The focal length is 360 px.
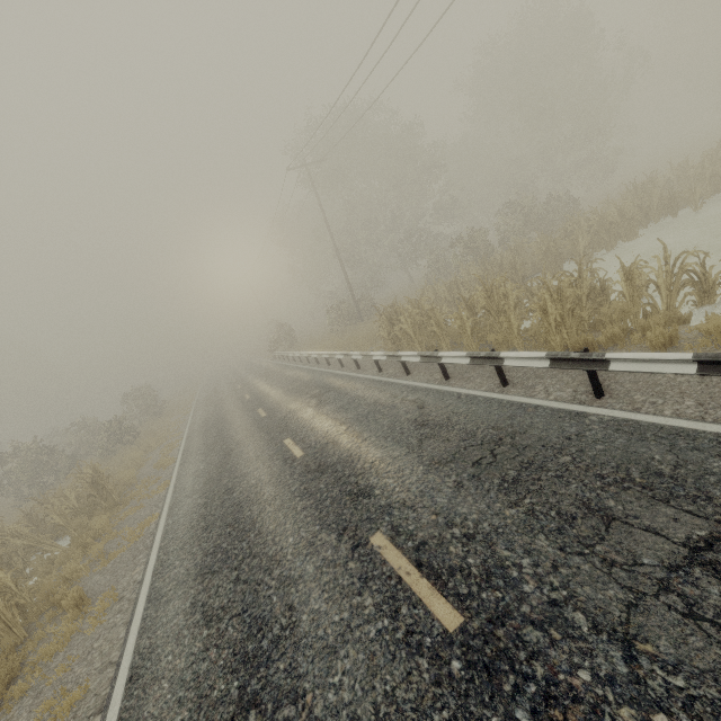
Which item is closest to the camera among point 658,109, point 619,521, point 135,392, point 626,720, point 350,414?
point 626,720

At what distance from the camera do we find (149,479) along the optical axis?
14258 millimetres

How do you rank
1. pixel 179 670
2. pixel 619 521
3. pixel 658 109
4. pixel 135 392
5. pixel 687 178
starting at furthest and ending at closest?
1. pixel 658 109
2. pixel 135 392
3. pixel 687 178
4. pixel 179 670
5. pixel 619 521

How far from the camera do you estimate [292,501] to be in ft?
22.2

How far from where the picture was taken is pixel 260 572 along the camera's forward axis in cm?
529

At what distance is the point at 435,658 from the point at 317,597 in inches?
68.3

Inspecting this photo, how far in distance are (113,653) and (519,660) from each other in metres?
6.11

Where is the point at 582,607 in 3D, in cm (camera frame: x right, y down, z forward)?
(182, 202, 294)

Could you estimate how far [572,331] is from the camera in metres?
7.82

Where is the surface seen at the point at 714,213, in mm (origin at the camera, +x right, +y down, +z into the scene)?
(13875, -5757, 14117)

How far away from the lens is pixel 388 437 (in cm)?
744

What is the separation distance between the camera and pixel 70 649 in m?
6.20

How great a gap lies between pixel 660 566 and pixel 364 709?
2724mm

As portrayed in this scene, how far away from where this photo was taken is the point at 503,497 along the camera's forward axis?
446cm

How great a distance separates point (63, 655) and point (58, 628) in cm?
126

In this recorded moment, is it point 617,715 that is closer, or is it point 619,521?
point 617,715

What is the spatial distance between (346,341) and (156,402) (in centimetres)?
2135

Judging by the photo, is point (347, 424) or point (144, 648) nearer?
point (144, 648)

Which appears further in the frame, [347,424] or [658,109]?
[658,109]

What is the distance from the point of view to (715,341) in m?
5.84

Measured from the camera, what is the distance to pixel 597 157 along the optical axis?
3053cm
